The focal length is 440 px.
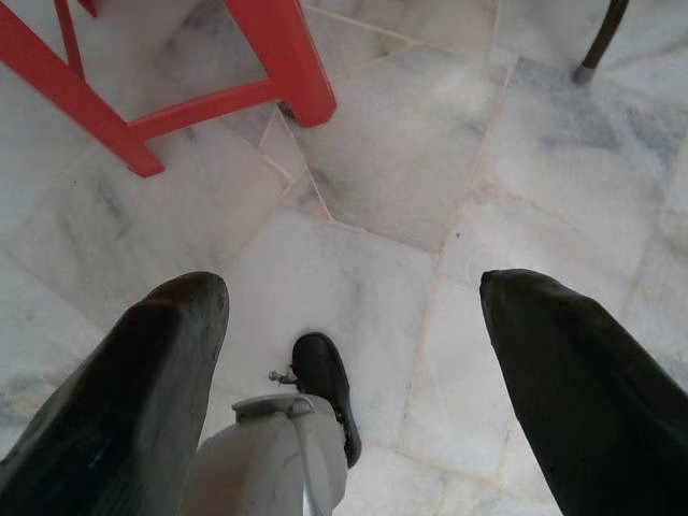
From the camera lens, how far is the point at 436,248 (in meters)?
0.65

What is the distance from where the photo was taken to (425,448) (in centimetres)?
62.3

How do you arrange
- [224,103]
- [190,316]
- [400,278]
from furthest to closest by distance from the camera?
1. [400,278]
2. [224,103]
3. [190,316]

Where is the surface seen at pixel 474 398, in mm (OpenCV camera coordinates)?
(191, 208, 623)

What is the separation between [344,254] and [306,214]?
0.08 m

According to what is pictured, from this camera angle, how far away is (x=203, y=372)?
0.09 meters

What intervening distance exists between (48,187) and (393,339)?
0.60 m

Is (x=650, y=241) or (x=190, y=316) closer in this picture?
(x=190, y=316)

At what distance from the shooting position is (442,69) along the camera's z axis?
669 mm

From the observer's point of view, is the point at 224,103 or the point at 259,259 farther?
the point at 259,259

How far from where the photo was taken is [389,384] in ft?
2.08

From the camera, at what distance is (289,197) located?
2.176 feet

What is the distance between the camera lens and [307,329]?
645 millimetres

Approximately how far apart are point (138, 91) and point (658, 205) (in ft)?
2.69

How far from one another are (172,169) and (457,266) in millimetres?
464

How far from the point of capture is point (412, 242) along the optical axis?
648mm

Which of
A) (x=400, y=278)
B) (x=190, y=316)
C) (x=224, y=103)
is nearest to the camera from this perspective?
(x=190, y=316)

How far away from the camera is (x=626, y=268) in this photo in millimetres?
630

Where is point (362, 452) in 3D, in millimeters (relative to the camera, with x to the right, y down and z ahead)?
(29, 288, 628)

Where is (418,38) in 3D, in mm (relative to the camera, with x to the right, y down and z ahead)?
(120, -339, 676)

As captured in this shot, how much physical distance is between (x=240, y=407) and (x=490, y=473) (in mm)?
488

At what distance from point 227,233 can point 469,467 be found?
0.49 meters
